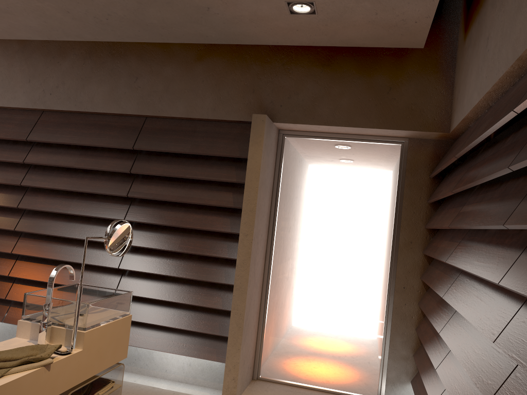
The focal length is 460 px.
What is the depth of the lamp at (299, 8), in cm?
262.5
